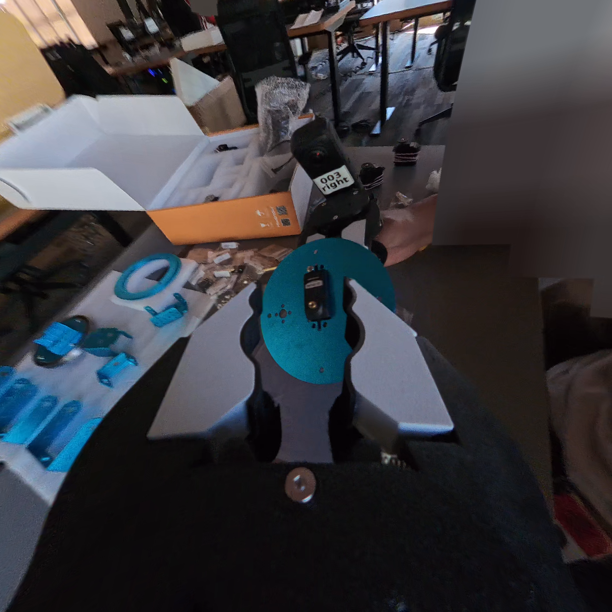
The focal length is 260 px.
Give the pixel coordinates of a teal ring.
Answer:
(149, 274)

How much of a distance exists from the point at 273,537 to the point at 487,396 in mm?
305

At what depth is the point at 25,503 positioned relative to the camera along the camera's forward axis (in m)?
0.302

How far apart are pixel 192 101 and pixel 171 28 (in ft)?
5.514

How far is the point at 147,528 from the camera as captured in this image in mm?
44

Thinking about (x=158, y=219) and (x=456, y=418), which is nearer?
(x=456, y=418)

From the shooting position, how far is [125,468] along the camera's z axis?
0.056m

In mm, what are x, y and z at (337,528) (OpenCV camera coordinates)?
(5, 38, 44)

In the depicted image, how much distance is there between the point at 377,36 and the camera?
315.6 cm

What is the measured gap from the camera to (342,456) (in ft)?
0.865

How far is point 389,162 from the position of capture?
57.2 centimetres

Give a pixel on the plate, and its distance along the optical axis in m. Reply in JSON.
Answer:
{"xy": [298, 347], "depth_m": 0.213}

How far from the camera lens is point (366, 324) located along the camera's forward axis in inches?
3.89

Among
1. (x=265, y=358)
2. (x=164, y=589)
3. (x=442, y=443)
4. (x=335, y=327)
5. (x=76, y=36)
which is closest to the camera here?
(x=164, y=589)

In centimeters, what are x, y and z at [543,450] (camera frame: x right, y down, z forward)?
(21.8, 13.2, 23.5)

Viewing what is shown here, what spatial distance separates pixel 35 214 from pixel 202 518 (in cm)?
141.3

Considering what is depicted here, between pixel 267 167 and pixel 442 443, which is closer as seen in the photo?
pixel 442 443

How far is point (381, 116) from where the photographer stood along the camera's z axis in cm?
229.4

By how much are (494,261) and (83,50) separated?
3570mm
